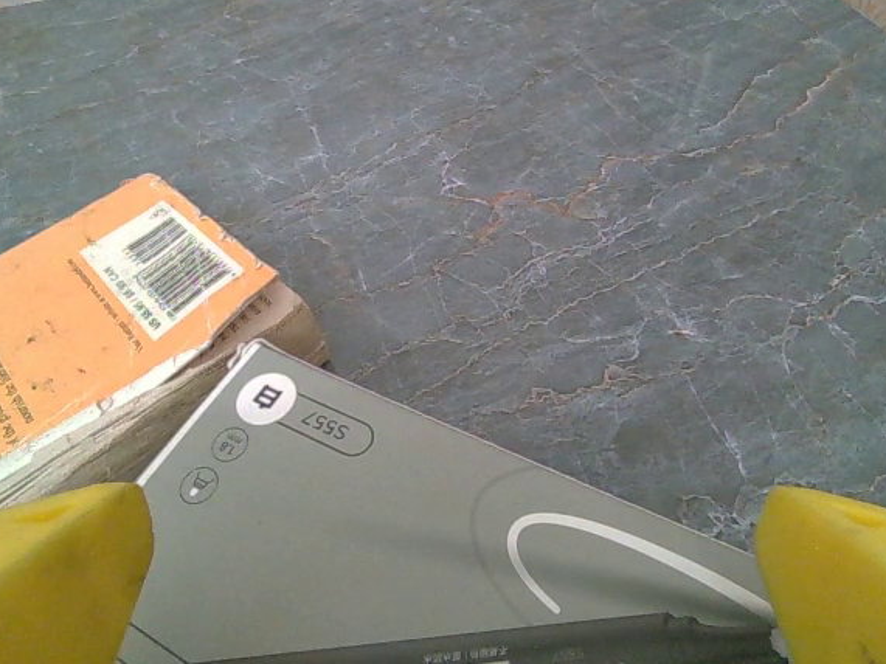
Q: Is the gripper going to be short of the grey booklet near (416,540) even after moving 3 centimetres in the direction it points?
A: no
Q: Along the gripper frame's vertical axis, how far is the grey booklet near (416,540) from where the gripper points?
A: down 2.4 centimetres
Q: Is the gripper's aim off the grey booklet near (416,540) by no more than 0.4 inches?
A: no
